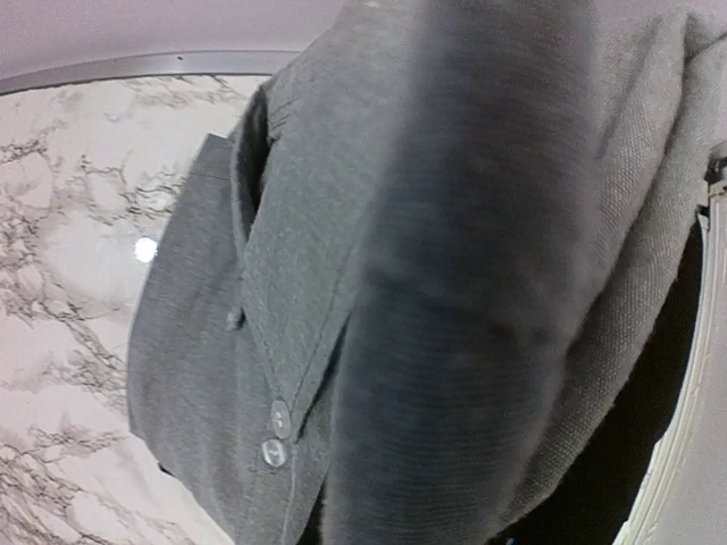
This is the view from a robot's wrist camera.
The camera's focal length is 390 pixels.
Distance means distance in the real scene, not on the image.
<question>Checking: how far is the spot at pixel (55,386) from the spot at pixel (657,422)? Round it.</question>
<answer>42 cm</answer>
<question>How far does the spot at pixel (55,386) lie from the point of view of this shot? Round it.</question>
<answer>24 cm</answer>
<question>Estimate the camera's range to the spot at pixel (61,91). Round it.</question>
<answer>28 cm</answer>
<question>Which of these is closer to the viewer: the spot at pixel (636,454) or the spot at pixel (128,329)?</question>
<answer>the spot at pixel (636,454)</answer>
<question>please estimate depth for the spot at pixel (599,450)
Round it.</question>
<answer>16 cm</answer>
<question>What depth does the camera see the spot at pixel (141,154) at? Round it.</question>
<answer>25 cm</answer>
<question>Guess how far the spot at pixel (657,422) is from the lens. Round it.</question>
<answer>16 cm</answer>
